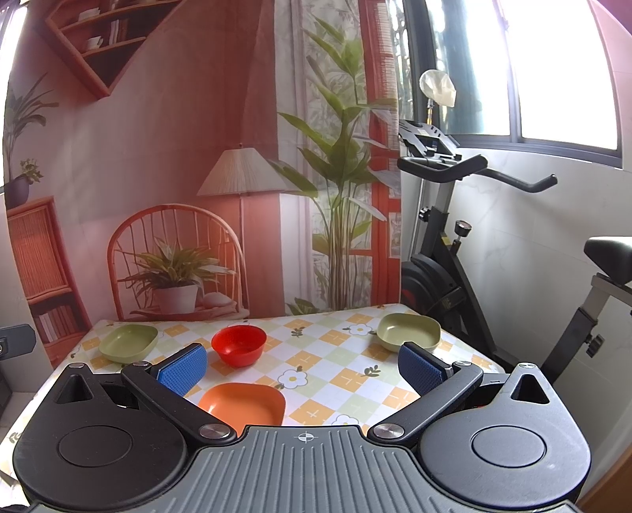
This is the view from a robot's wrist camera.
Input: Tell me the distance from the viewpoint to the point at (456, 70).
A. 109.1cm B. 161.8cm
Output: A. 109.1cm
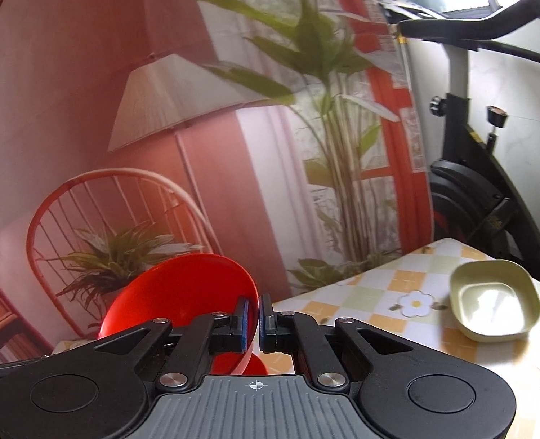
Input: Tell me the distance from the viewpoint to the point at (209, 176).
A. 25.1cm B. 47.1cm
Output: B. 47.1cm
